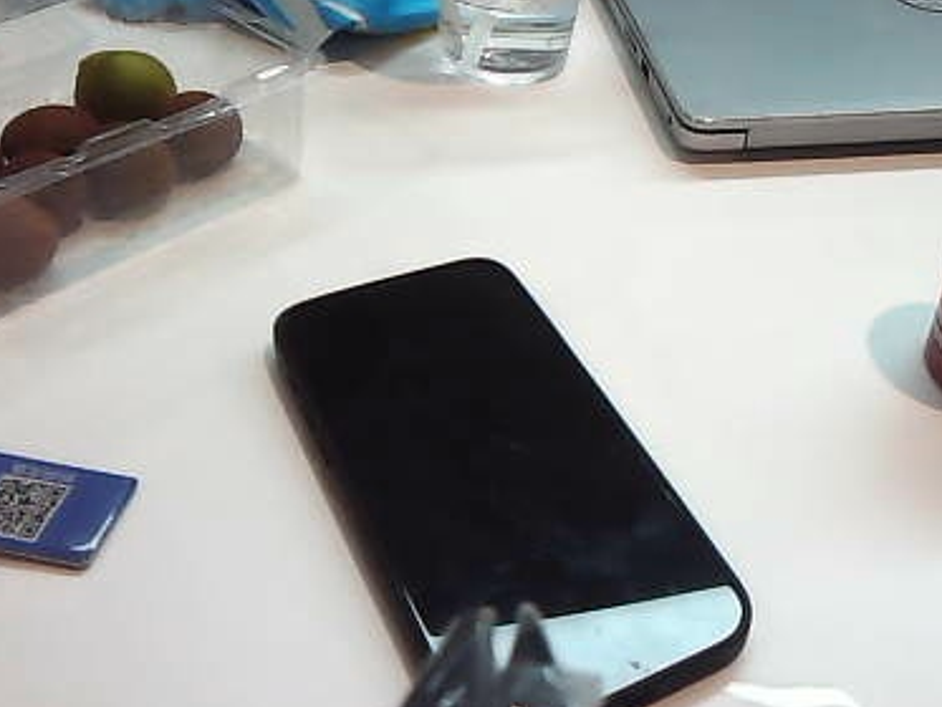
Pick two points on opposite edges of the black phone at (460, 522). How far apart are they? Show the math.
Actual span ≈ 8.4 cm
Opposite edges: (373, 586), (615, 410)
Span in pixels = √((615 - 373)² + (586 - 410)²) = 299 px
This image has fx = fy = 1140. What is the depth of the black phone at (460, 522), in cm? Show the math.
Depth = focal length × actual span / span in pixels = 1140 × 8.4 / 299 = 32.0 cm
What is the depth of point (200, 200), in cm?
41.0
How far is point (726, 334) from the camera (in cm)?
38.8
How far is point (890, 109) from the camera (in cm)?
48.3
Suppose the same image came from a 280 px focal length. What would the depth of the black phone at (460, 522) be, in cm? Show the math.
Depth = focal length × actual span / span in pixels = 280 × 8.4 / 299 = 7.9 cm
